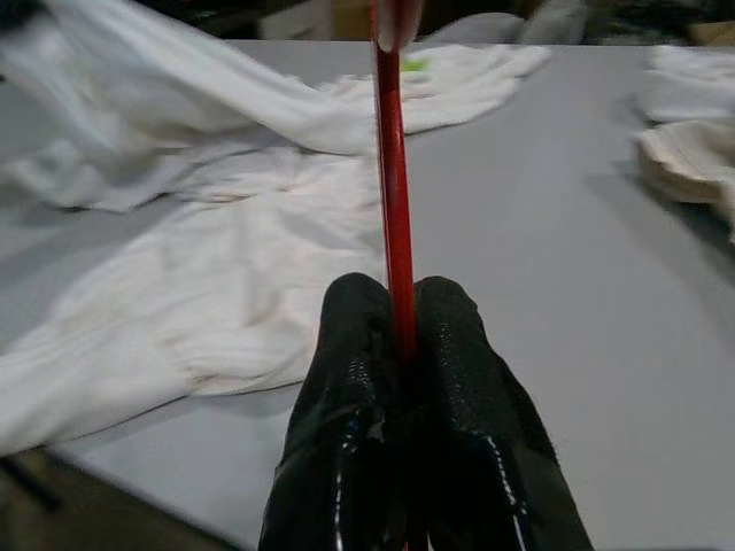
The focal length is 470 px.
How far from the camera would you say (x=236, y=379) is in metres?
0.198

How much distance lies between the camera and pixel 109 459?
179 millimetres

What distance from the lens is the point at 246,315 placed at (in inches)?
8.59

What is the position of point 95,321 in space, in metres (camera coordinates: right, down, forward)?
(-0.123, 0.024, 0.208)

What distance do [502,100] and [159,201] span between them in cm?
33.6

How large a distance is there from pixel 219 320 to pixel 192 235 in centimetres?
7.1

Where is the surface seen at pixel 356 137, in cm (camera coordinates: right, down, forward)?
(-0.9, -10.2, 36.0)

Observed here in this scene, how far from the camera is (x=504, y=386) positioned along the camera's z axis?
0.063 m

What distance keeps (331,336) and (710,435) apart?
7.26 inches

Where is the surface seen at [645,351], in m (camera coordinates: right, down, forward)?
(0.127, 0.038, 0.212)

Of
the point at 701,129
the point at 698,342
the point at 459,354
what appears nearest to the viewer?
the point at 459,354

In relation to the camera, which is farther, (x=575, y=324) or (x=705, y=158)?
(x=705, y=158)

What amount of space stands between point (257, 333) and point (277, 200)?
0.358 feet

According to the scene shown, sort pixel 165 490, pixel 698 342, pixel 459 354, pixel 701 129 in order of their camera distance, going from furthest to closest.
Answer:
pixel 701 129 → pixel 698 342 → pixel 165 490 → pixel 459 354

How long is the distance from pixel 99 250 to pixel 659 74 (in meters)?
0.482

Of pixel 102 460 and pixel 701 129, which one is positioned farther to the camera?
pixel 701 129

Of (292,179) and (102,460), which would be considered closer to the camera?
(102,460)

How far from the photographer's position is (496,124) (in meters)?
0.424

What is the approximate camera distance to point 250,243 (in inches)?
10.17

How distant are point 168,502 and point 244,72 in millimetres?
290

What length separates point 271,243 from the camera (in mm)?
260

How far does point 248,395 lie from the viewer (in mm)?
200

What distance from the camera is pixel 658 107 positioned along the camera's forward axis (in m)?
0.412
